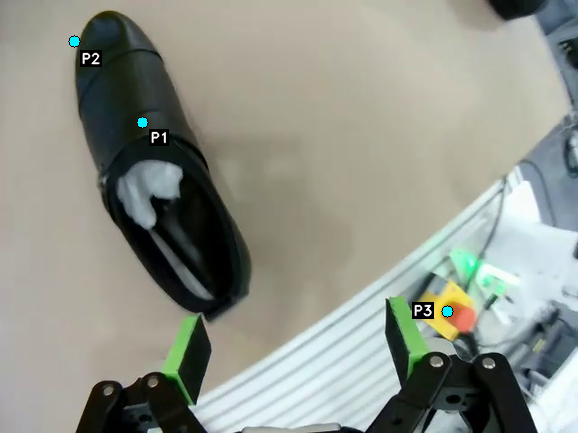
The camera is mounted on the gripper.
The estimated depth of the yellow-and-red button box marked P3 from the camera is 43.6 centimetres.
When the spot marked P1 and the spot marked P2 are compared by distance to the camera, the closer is the spot marked P1.
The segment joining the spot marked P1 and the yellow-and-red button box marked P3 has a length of 45.5 centimetres.
